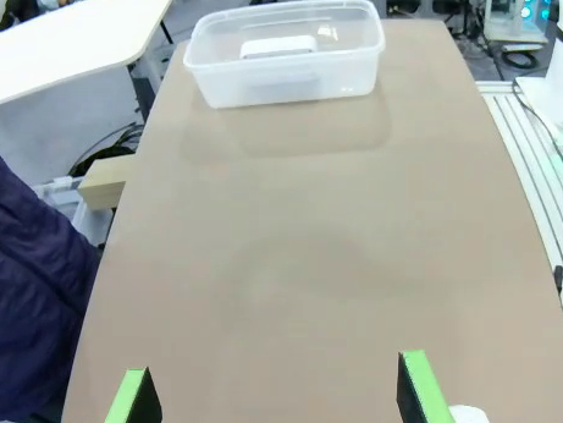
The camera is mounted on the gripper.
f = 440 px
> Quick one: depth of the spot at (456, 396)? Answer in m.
0.41
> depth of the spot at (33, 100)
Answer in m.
2.77
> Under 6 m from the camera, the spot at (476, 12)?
yes
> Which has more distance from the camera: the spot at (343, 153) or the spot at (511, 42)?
spot at (511, 42)
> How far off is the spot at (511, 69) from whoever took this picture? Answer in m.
2.22
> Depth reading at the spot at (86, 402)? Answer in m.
0.46
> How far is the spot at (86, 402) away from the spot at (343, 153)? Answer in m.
0.49
